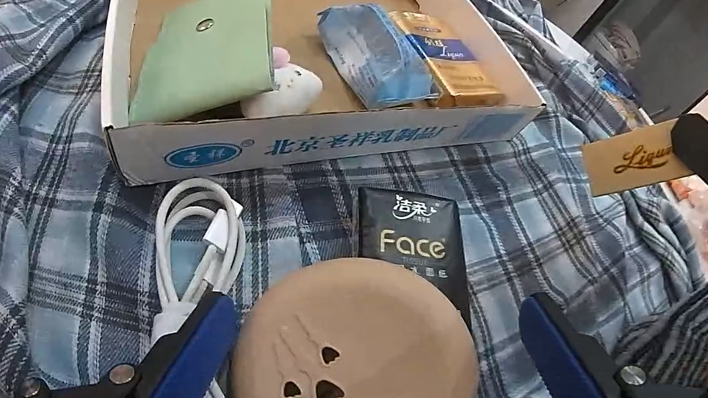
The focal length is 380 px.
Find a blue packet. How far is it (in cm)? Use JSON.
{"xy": [376, 58], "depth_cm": 20.3}
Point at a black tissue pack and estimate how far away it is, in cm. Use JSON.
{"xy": [413, 232], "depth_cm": 15.3}
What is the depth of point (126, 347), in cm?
10.3
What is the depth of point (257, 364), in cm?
10.1
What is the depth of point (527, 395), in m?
0.146
